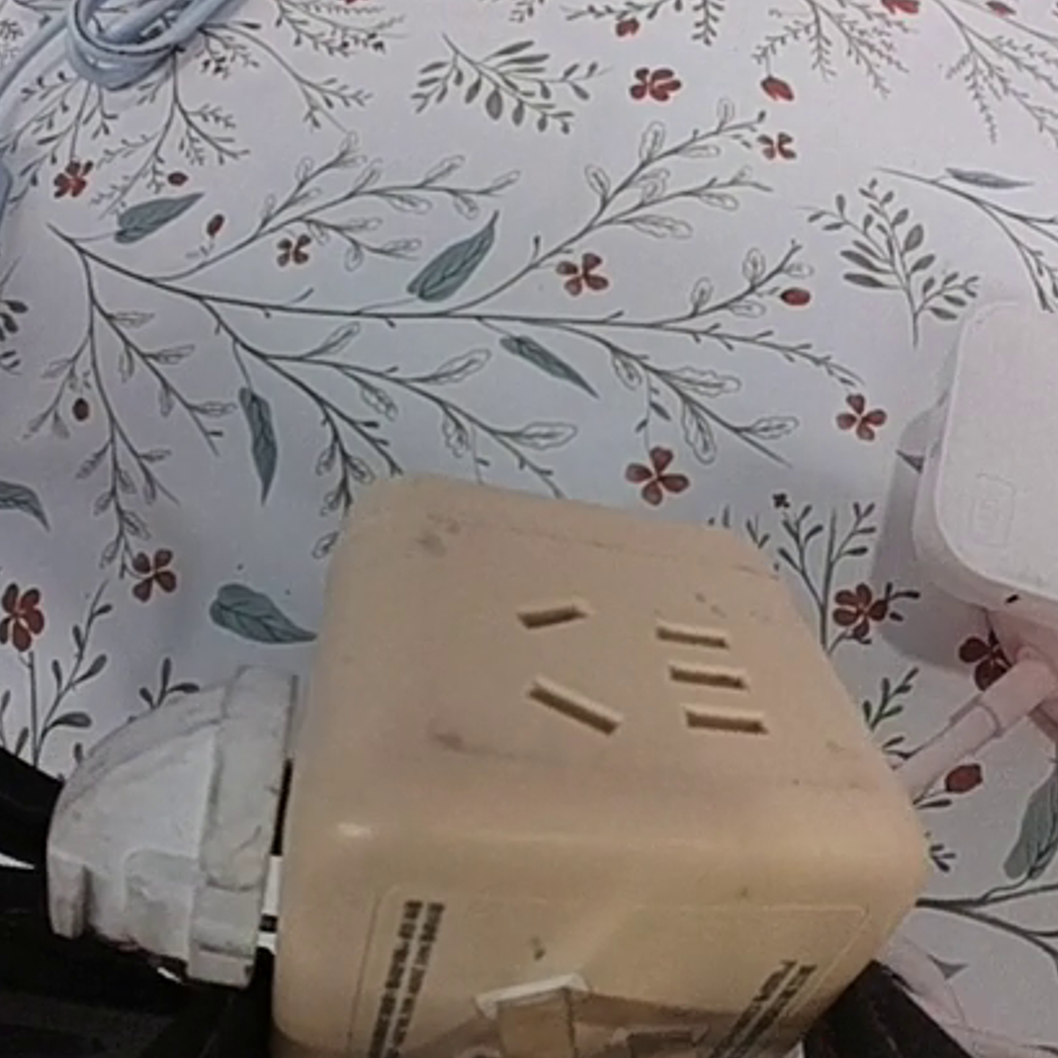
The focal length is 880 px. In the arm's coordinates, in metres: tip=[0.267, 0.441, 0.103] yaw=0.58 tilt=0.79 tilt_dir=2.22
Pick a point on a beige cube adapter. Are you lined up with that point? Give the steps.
Beige cube adapter: at (591, 774)
Where the gripper would land if lowered straight down: (544, 990)
Gap right in the picture: about 0.006 m
Gap up in the picture: about 0.022 m
Picture right, in the arm's axes = (cos(yaw), sin(yaw)) = (cos(0.58), sin(0.58)) = (0.836, 0.548)
Picture up, in the arm's axes = (-sin(yaw), cos(yaw)) = (-0.548, 0.836)
Move = gap right * picture right + gap up * picture up = 0.006 * (0.836, 0.548) + 0.022 * (-0.548, 0.836) = (-0.007, 0.022) m
Goal = tip + move = (0.267, 0.441) + (-0.007, 0.022) = (0.260, 0.463) m
Length of the move = sqrt((-0.007)^2 + 0.022^2) = 0.023 m
Lined up (within 0.02 m)? 0.023 >= 0.02, so no
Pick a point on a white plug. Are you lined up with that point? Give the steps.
White plug: at (1043, 508)
Where the gripper would land if lowered straight down: (544, 990)
Gap right in the picture: about 0.093 m
Gap up in the picture: about 0.071 m
Picture right, in the arm's axes = (cos(yaw), sin(yaw)) = (cos(0.58), sin(0.58)) = (0.836, 0.548)
Picture up, in the arm's axes = (-sin(yaw), cos(yaw)) = (-0.548, 0.836)
Move = gap right * picture right + gap up * picture up = 0.093 * (0.836, 0.548) + 0.071 * (-0.548, 0.836) = (0.039, 0.110) m
Goal = tip + move = (0.267, 0.441) + (0.039, 0.110) = (0.306, 0.551) m
Length of the move = sqrt(0.039^2 + 0.110^2) = 0.117 m
Lined up (within 0.02 m)? 0.117 >= 0.02, so no
